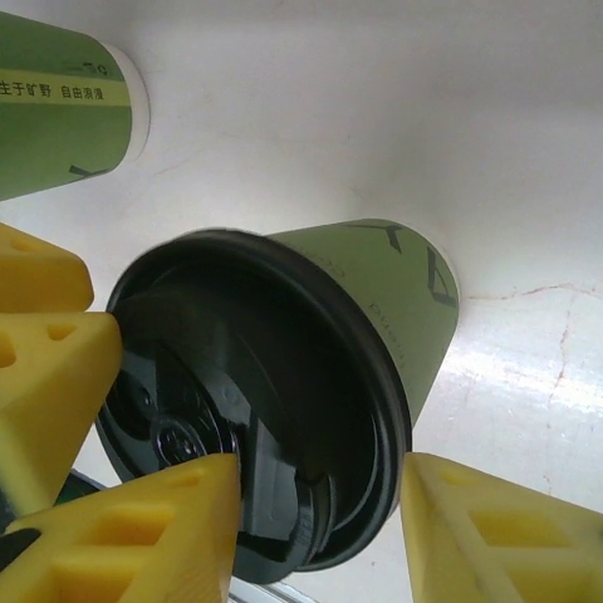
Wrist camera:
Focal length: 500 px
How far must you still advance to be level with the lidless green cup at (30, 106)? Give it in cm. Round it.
13

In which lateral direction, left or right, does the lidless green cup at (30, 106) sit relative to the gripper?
left

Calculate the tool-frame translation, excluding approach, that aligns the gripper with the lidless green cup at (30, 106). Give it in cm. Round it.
11 left / 6 up

